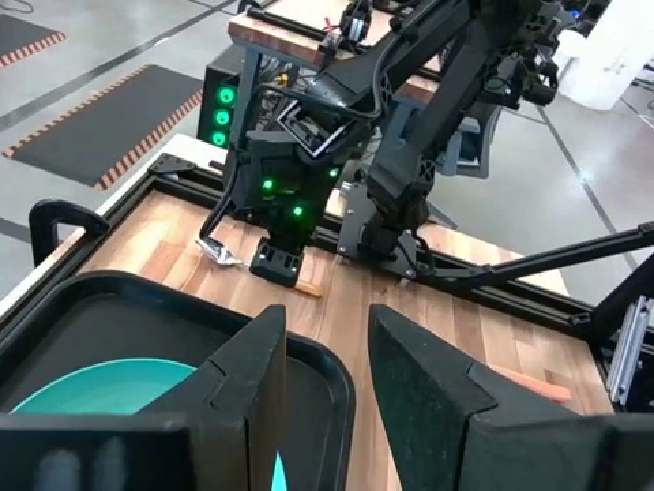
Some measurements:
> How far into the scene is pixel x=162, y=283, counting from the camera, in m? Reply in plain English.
About 0.54 m.
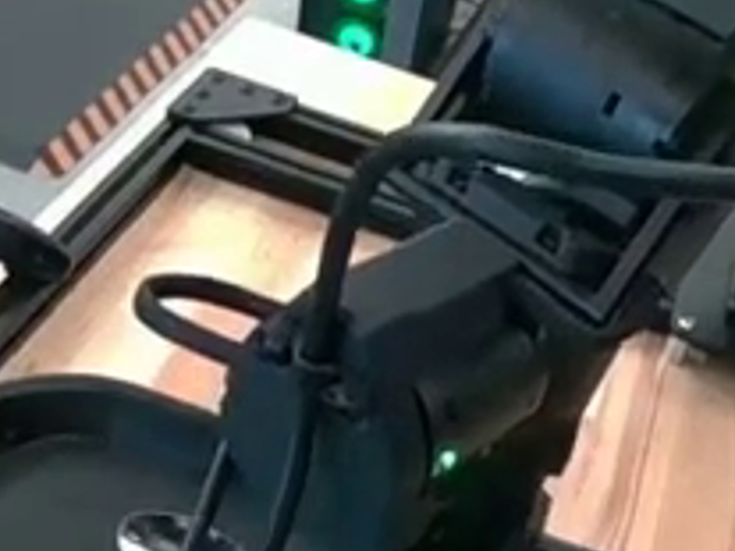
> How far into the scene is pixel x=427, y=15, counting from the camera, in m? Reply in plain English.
About 2.02 m.
